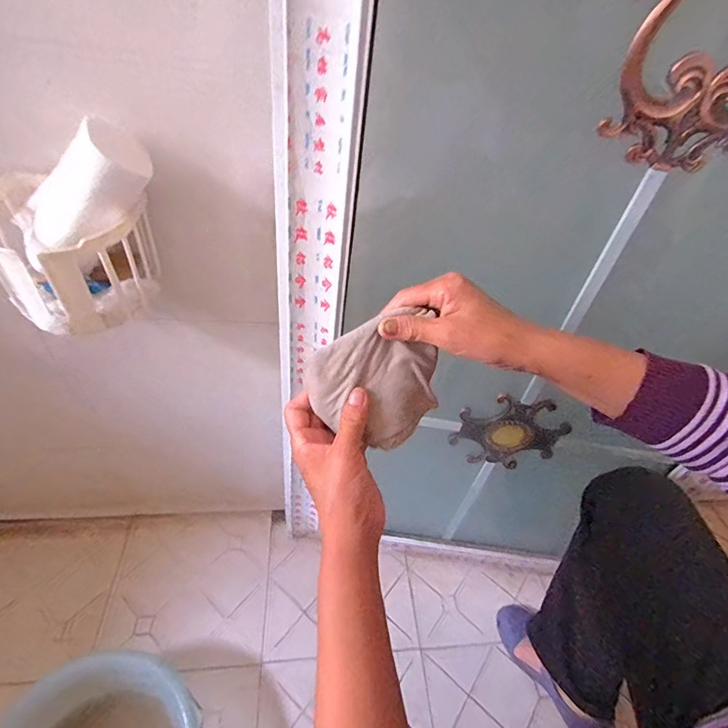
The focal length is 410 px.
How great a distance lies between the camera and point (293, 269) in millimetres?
444

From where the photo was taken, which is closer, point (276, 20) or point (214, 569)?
point (276, 20)

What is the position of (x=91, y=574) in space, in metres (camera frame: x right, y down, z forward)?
(-0.542, 0.420, 0.817)

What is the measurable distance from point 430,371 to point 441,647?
27.16 inches

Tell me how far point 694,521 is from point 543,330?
374mm

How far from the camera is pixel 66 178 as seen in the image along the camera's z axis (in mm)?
375

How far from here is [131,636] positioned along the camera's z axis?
2.421ft

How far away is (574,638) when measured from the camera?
0.635 metres

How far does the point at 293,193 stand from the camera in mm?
390

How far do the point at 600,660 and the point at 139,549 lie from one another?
861mm

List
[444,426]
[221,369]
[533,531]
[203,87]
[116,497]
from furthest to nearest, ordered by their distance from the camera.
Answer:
[116,497]
[533,531]
[221,369]
[444,426]
[203,87]

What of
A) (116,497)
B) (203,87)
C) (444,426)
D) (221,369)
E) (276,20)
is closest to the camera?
(276,20)

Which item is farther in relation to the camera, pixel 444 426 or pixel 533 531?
pixel 533 531

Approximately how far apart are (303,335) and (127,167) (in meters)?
0.241

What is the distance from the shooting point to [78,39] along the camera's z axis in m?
0.357

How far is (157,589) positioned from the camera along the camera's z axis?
809mm

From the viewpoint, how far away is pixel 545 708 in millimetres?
729

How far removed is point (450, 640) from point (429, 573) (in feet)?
0.408

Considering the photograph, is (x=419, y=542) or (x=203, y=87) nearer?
(x=203, y=87)

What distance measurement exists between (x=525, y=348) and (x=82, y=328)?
424mm

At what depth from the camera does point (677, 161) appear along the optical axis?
352 millimetres

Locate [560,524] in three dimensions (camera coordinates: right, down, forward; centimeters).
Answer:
(35.9, 29.4, 75.1)

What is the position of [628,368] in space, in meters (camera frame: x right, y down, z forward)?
(0.202, 0.003, 0.313)
